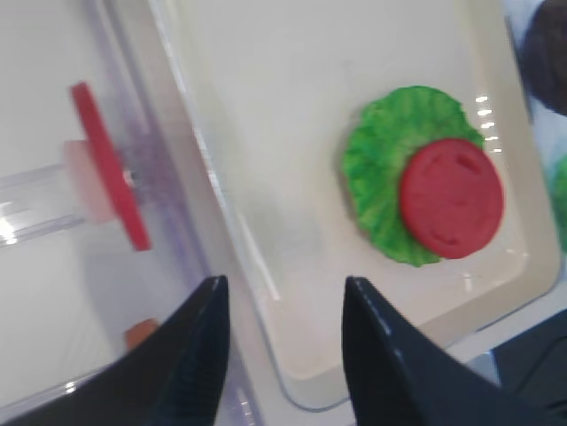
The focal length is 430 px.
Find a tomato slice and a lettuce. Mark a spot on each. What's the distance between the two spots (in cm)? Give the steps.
Tomato slice: at (452, 195), depth: about 29.2 cm
Lettuce: at (416, 115), depth: about 29.7 cm
Difference in the image plane: about 5.9 cm
Depth difference = 29.7 - 29.2 = 0.5 cm
Distance = sqrt(difference in the image plane^2 + depth difference^2) = sqrt(5.9^2 + 0.5^2) = 5.9 cm
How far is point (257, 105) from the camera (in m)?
0.276
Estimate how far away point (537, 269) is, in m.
0.356
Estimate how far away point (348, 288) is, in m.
0.111
